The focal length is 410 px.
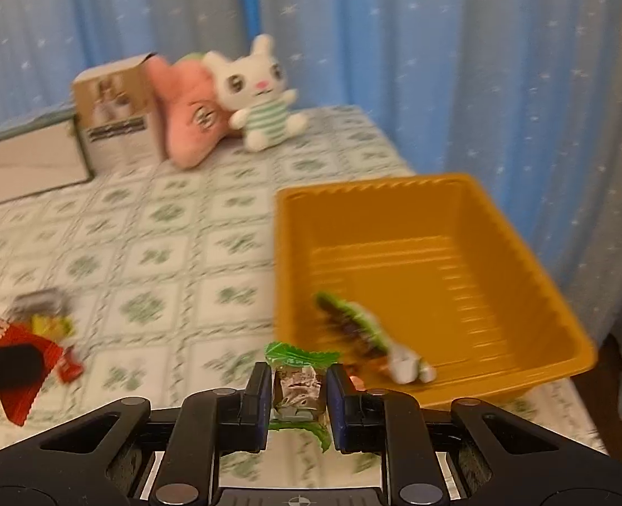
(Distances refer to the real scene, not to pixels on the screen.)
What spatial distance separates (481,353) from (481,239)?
11.7cm

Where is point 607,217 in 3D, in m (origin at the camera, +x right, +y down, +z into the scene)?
(0.795, -0.107, 0.912)

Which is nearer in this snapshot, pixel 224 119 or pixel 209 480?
pixel 209 480

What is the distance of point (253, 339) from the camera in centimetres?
36.0

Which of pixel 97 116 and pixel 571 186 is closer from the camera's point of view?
pixel 97 116

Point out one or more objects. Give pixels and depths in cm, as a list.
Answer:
- small green-wrapped candy (298, 385): 12.6 cm

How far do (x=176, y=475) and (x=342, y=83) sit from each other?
87.8cm

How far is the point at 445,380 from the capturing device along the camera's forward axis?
0.307 m

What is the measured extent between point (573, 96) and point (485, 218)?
70.0 cm

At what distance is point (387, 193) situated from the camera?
1.426 ft

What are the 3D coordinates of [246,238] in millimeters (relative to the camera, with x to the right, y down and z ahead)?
(-75, -17, 481)

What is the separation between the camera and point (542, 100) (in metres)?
0.813

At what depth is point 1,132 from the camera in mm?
631

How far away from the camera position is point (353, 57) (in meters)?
0.821

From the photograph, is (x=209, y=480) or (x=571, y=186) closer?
(x=209, y=480)

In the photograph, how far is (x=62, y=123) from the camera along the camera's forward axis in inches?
23.52

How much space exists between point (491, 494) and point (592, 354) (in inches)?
9.47

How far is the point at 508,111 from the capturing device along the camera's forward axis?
809 millimetres
